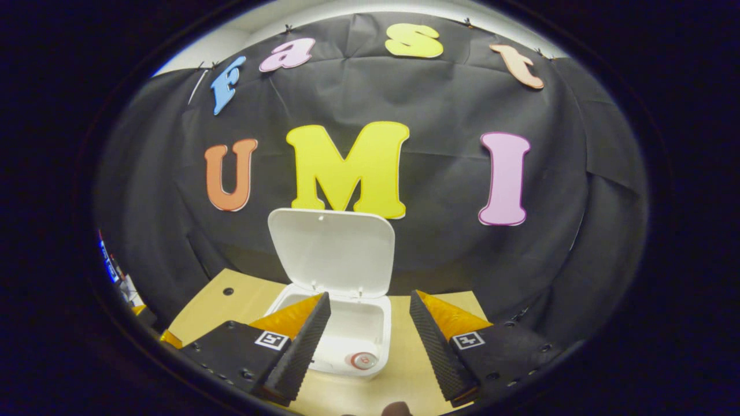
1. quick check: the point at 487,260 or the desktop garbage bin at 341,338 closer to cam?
desktop garbage bin at 341,338
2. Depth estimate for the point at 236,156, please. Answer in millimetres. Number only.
491
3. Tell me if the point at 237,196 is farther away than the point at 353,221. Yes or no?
yes
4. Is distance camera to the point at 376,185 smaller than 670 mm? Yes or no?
yes
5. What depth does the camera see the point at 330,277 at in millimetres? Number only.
289
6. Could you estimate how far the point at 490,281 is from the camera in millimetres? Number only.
546
